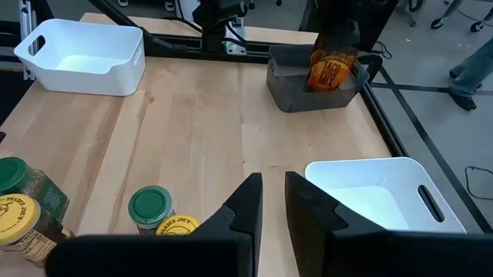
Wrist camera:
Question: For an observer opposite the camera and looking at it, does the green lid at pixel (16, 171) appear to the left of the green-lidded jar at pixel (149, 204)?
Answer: no

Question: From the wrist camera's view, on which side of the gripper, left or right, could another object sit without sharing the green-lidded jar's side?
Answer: right

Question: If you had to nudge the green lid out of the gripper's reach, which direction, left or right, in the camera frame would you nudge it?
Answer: left

